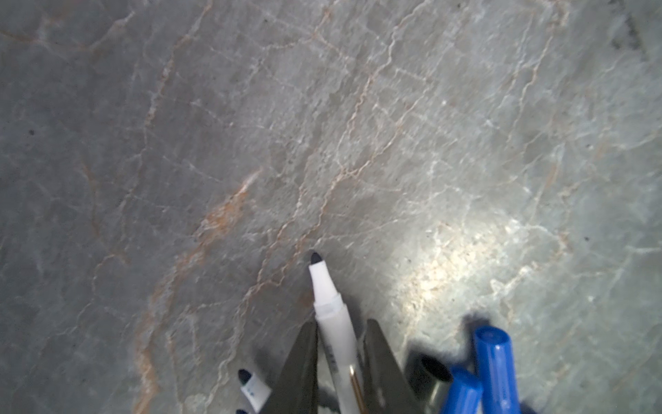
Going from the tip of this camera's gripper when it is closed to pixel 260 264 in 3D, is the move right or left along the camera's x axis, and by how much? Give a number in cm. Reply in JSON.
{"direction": "left", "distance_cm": 3.2}

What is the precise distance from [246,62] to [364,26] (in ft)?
0.165

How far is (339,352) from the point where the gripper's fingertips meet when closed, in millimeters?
6

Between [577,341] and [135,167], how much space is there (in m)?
0.205

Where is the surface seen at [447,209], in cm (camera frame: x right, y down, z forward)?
(4.8, 0.2, 9.9)

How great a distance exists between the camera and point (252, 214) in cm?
10.1

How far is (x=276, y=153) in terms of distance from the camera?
9.8 centimetres

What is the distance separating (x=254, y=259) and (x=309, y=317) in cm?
3.4

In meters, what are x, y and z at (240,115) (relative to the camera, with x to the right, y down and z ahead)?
(-0.040, -0.035, 0.097)

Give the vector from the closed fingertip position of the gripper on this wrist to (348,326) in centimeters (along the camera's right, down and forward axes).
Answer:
(0.6, -0.6, -0.2)

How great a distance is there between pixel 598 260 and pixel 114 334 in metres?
0.216

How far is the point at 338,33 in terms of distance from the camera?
0.309ft

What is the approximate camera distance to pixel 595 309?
0.101 metres

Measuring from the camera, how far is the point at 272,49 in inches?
3.75

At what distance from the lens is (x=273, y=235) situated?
101 millimetres

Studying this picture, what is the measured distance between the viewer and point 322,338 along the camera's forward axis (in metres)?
0.092

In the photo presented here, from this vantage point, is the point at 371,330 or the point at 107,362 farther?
the point at 107,362

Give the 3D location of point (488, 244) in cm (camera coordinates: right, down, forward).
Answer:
(6.6, 1.6, 10.0)

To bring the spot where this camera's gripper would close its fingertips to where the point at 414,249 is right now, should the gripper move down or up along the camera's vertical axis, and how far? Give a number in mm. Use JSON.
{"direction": "up", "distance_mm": 33}

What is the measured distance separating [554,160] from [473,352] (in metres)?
0.084

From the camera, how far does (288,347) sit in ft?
0.344

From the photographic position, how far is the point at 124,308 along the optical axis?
10.5 centimetres

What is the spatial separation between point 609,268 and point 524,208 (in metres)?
0.045
